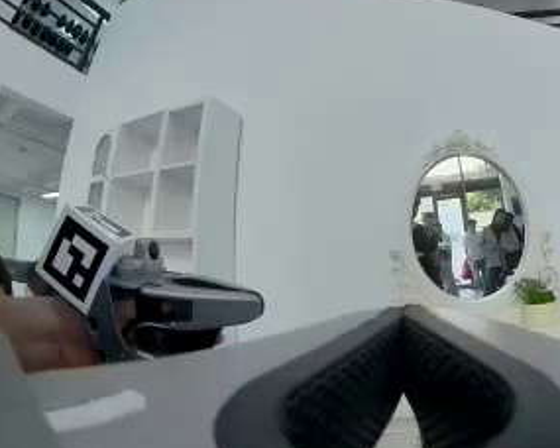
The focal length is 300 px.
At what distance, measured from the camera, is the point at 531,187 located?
82.2cm

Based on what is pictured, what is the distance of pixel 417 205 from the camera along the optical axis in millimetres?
1091

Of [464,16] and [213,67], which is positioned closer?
[464,16]

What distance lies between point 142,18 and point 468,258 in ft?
9.882

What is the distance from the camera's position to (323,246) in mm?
1246

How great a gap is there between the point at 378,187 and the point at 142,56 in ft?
6.869

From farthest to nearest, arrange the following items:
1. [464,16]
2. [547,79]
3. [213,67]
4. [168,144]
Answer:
[213,67], [168,144], [464,16], [547,79]

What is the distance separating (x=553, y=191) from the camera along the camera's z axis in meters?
0.787

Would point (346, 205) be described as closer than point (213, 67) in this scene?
Yes

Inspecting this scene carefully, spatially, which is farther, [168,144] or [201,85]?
[201,85]

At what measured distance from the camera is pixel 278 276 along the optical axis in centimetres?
133.9

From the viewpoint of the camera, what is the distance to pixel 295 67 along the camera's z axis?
1.430m

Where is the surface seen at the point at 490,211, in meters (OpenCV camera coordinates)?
(0.784, -0.020, 0.941)

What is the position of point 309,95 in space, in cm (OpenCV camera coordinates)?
(11.3, -61.4, 136.7)

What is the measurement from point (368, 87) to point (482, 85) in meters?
0.524

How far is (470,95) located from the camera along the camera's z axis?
971mm

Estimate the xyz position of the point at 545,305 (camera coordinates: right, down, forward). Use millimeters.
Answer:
(810, 320, 708)

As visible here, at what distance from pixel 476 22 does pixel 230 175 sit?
4.693ft

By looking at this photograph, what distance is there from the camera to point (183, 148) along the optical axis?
1536 millimetres

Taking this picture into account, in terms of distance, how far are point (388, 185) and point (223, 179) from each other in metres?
0.772

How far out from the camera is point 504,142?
89.2 centimetres

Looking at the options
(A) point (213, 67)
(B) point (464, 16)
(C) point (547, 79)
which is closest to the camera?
(C) point (547, 79)

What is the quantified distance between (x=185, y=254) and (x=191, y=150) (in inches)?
19.52
